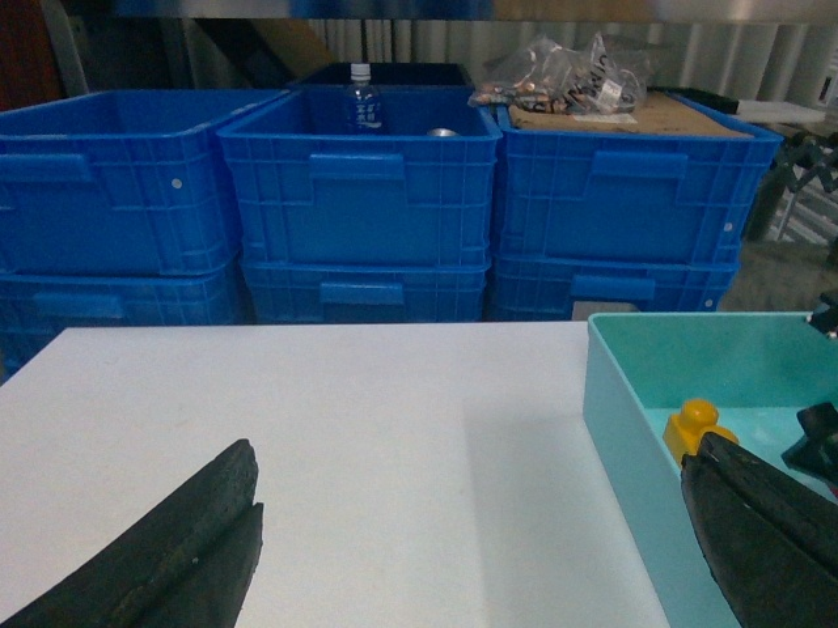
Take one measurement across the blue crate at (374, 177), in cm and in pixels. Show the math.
True span ≈ 28.7 cm
Opposite edges: (235, 177), (491, 177)
Apparent span = 491 − 235 = 256 px
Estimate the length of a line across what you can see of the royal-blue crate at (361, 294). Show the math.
True span ≈ 29.4 cm
Opposite edges: (250, 292), (483, 297)
Apparent span = √((483 − 250)² + (297 − 292)²) = 233 px
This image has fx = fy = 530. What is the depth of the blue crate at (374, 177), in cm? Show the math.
Distance = focal length × true span ÷ apparent span = 530 × 28.7 ÷ 256 = 59.4 cm
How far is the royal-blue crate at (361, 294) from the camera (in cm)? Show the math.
Distance = focal length × true span ÷ apparent span = 530 × 29.4 ÷ 233 = 66.9 cm
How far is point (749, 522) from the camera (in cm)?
8.6
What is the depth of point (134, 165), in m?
0.544
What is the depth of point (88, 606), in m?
0.064
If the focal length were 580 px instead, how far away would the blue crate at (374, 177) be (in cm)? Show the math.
Distance = focal length × true span ÷ apparent span = 580 × 28.7 ÷ 256 = 65.0 cm
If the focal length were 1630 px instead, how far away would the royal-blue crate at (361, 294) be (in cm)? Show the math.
Distance = focal length × true span ÷ apparent span = 1630 × 29.4 ÷ 233 = 205.7 cm
